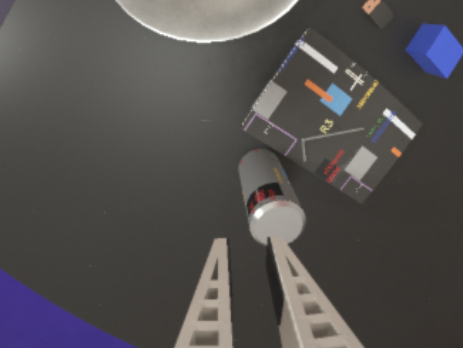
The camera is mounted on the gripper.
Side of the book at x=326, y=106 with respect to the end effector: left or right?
right
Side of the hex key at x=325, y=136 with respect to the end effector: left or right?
right
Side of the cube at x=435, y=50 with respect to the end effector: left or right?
right
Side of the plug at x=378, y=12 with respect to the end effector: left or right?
right
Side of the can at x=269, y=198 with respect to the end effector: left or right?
right
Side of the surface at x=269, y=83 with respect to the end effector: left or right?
right
